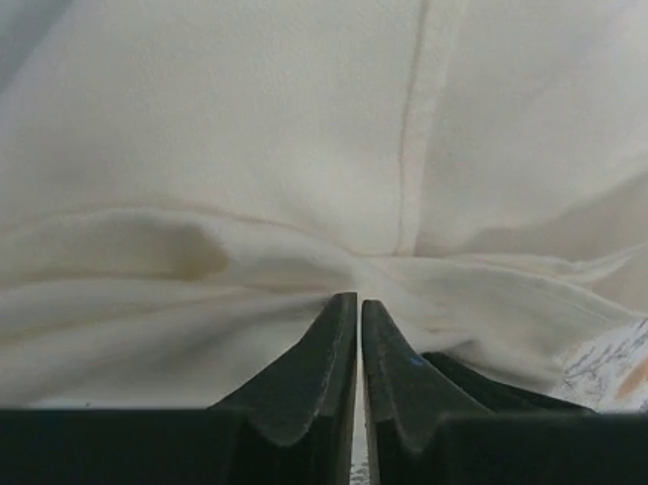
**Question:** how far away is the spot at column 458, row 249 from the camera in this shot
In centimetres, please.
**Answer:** 18.8 centimeters

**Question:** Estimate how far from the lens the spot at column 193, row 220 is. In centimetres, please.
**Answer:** 12.3 centimeters

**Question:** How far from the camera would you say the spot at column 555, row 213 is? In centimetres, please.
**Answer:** 21.0 centimeters

